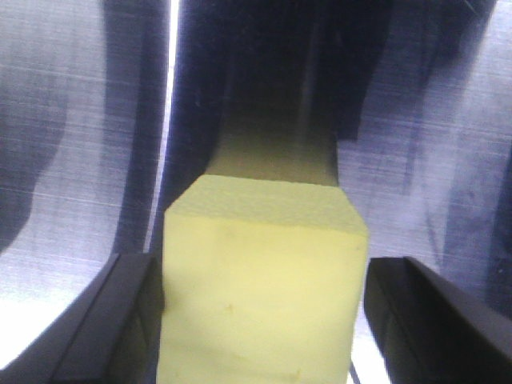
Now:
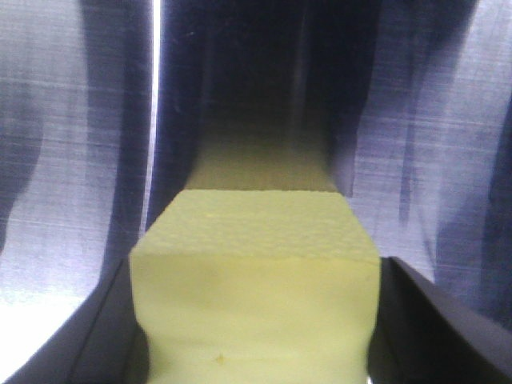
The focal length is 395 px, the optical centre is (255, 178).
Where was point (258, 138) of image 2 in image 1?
[266, 131]
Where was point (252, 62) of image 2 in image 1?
[263, 65]
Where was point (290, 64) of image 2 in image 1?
[296, 68]
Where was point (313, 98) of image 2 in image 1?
[315, 98]
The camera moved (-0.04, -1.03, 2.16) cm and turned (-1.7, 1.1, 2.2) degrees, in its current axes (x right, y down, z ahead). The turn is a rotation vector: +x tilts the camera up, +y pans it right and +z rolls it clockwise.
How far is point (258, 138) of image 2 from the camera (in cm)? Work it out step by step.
Same point in image 1: (266, 131)
Lens distortion: small
Corrected for the turn = (266, 131) rotated by (1.7, -1.1, -2.2) degrees = (256, 119)
Parallax in y = 119 - 138 = -19 px
Pixels from centre = 119 - 178 = -59 px
Depth = (focal length · move down - pixels from centre · move ahead) / parallax = (395 · (-1.03) - (-59) · 2.16) / (-19) = (-406.85 - (-127.44)) / (-19) = -279.41 / (-19) = 14.7 cm
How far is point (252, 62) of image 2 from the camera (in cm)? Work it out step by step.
Same point in image 1: (263, 65)
Lens distortion: small
Corrected for the turn = (263, 65) rotated by (1.7, -1.1, -2.2) degrees = (251, 52)
Parallax in y = 52 - 62 = -10 px
Pixels from centre = 52 - 178 = -126 px
Depth = (focal length · move down - pixels from centre · move ahead) / parallax = (395 · (-1.03) - (-126) · 2.16) / (-10) = (-406.85 - (-272.16)) / (-10) = -134.69 / (-10) = 13.5 cm
